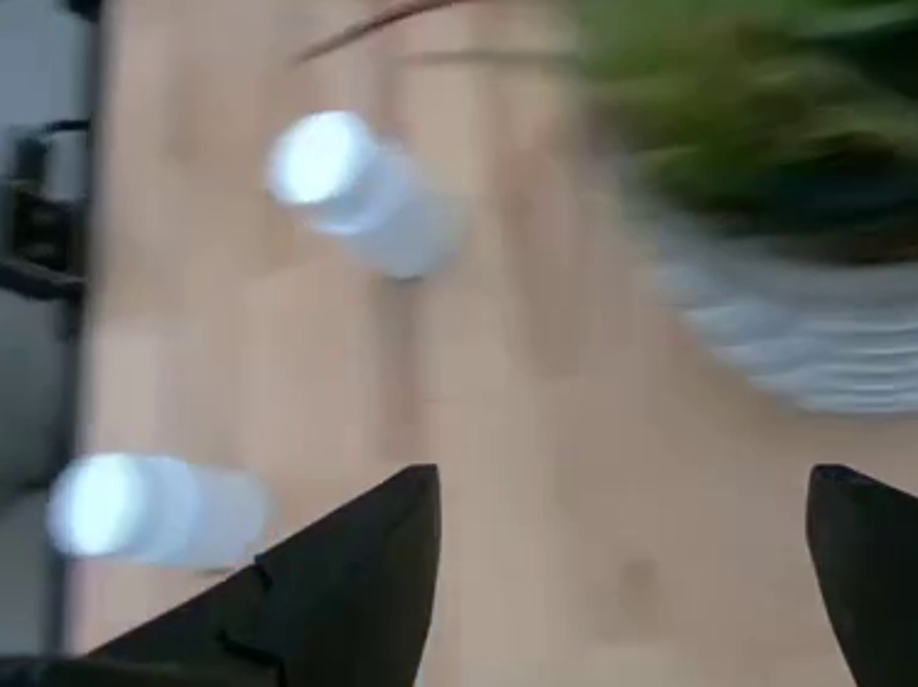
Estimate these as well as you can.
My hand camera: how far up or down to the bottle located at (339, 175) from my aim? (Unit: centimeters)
Just 1.9 cm up.
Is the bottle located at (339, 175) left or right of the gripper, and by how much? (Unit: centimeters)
8.1 cm left.
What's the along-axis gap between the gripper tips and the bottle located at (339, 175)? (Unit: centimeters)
It's 18.3 cm.
